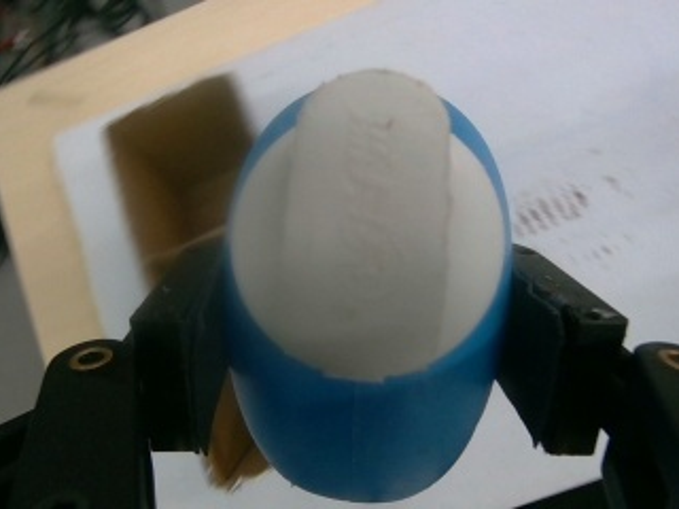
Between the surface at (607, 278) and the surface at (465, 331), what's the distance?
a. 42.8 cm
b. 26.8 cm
a

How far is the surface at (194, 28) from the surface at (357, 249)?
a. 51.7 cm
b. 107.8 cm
a

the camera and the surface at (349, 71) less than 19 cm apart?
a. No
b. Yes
a

